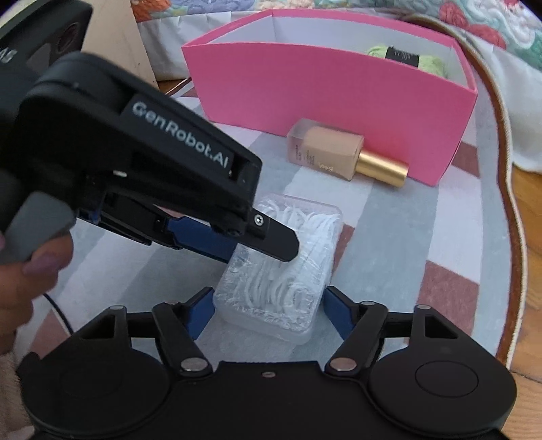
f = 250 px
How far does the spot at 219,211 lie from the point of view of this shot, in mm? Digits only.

91

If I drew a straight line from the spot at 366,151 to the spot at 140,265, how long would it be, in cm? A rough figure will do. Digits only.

21

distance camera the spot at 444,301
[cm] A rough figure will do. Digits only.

15

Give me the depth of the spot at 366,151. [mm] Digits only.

196

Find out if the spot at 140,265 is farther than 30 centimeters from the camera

No.

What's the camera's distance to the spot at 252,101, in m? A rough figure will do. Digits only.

0.23

